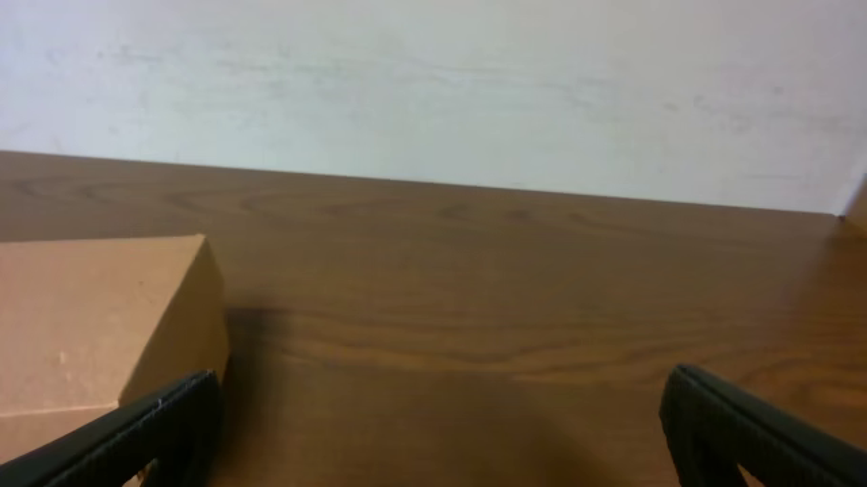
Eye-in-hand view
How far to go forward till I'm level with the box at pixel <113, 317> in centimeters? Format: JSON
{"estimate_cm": 9.7}
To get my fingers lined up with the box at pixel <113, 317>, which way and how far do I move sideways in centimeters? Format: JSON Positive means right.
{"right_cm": -14.8}
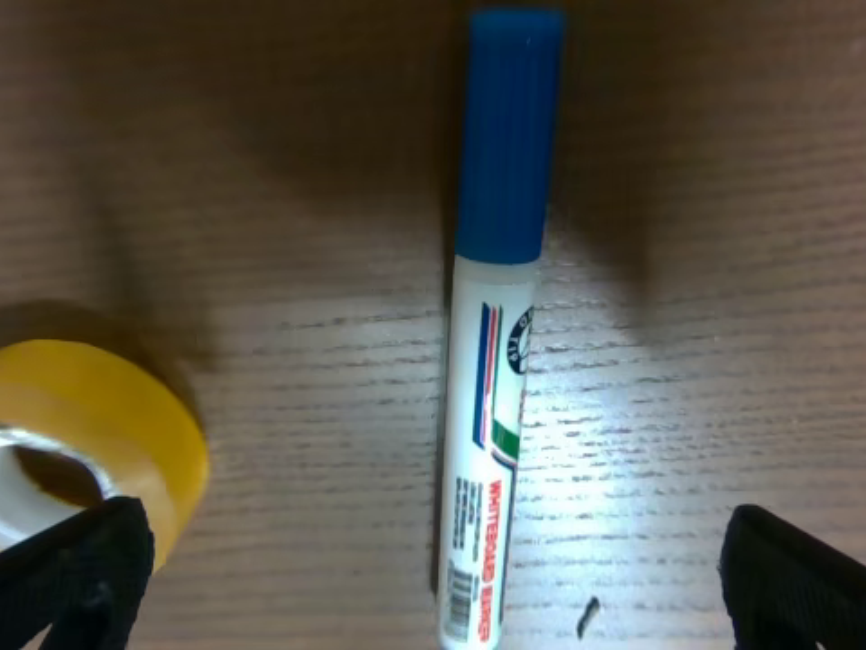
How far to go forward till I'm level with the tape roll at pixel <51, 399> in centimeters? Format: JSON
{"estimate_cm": 1.9}
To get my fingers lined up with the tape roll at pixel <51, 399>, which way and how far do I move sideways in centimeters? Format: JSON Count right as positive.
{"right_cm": -6.9}
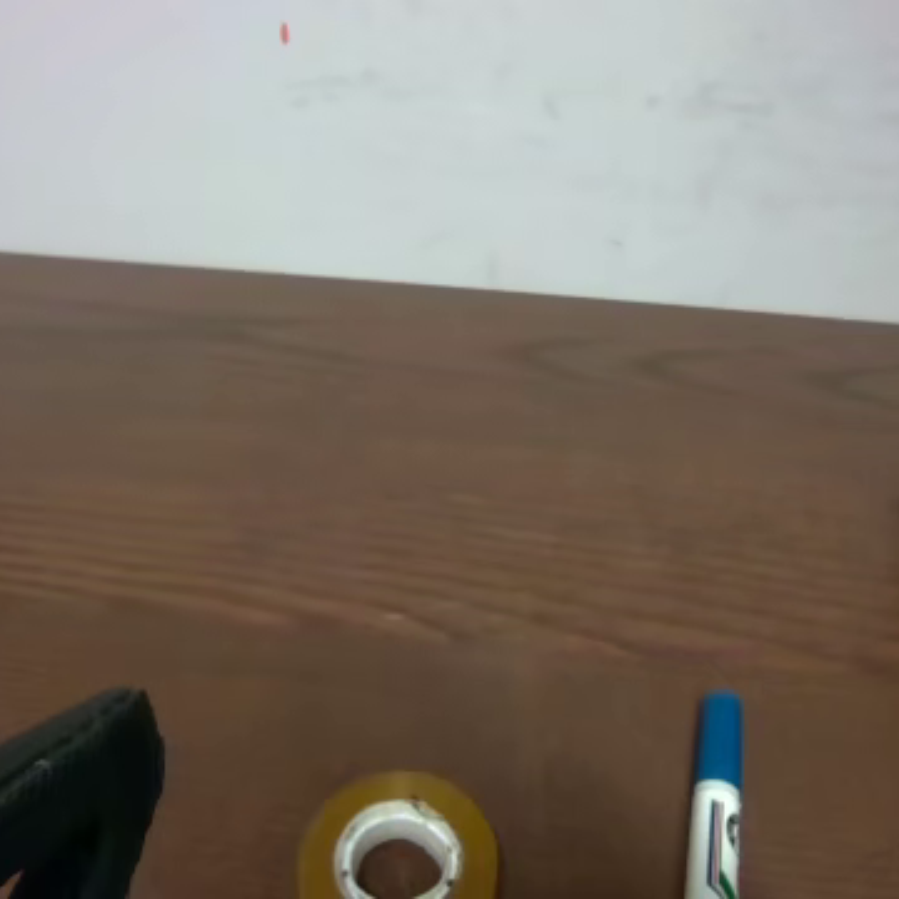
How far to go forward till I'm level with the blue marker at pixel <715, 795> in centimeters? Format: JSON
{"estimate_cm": 10.7}
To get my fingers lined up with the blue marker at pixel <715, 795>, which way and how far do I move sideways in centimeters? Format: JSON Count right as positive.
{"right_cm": 5.7}
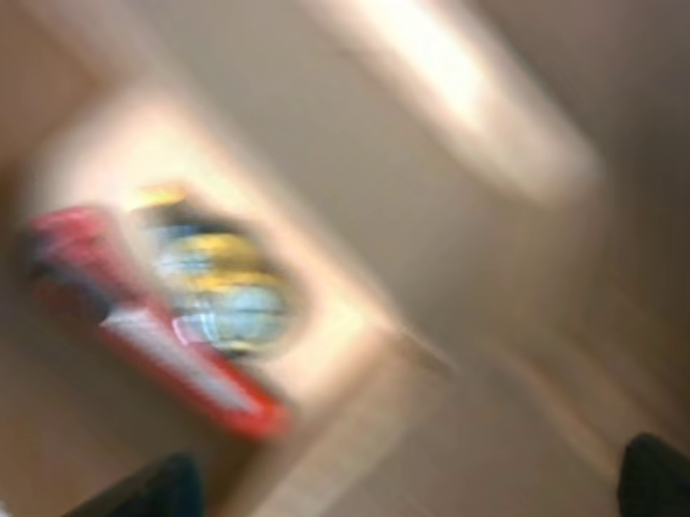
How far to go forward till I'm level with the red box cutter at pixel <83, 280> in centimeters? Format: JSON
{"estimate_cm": 16.3}
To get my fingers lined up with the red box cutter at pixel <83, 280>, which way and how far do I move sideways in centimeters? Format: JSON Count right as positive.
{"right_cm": -14.9}
